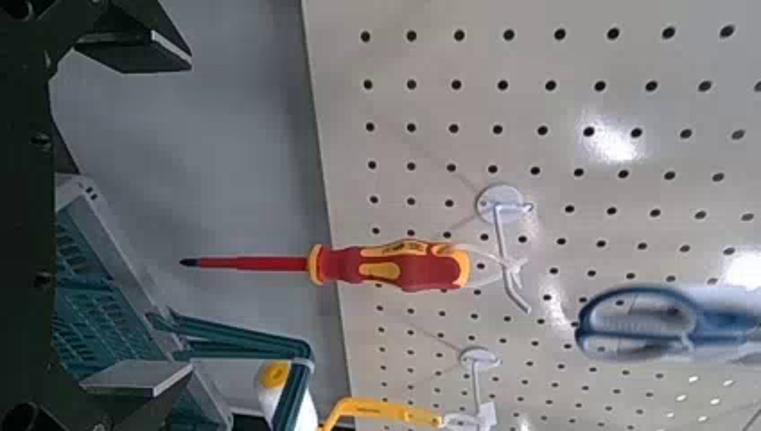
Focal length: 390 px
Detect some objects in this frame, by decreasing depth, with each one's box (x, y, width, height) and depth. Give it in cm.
1. yellow handled tool: [318, 397, 125, 34], 34.6 cm
2. white yellow bottle: [255, 361, 63, 70], 32.2 cm
3. teal plastic basket: [52, 208, 165, 223], 31.0 cm
4. white wall hook: [476, 185, 59, 129], 28.3 cm
5. white pegboard: [305, 0, 456, 431], 24.6 cm
6. red yellow screwdriver: [181, 239, 289, 54], 22.8 cm

